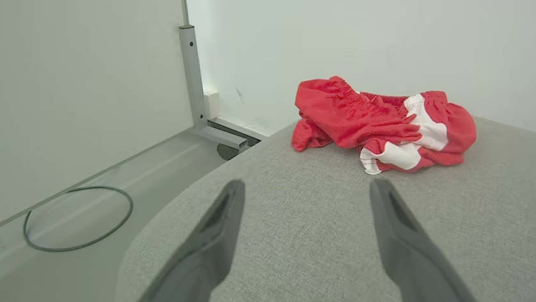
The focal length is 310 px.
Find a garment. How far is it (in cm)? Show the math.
Pixel: (413, 133)
Opposite edges: (301, 118), (474, 142)
Size in pixels = √((474 − 301)² + (142 − 118)²) = 175 px
Physical size ≈ 19.8 cm
Depth = focal length × physical size / size in pixels = 310 × 19.8 / 175 = 35.1 cm
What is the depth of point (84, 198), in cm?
84.0
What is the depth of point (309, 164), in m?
0.358
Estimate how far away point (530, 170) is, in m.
0.345
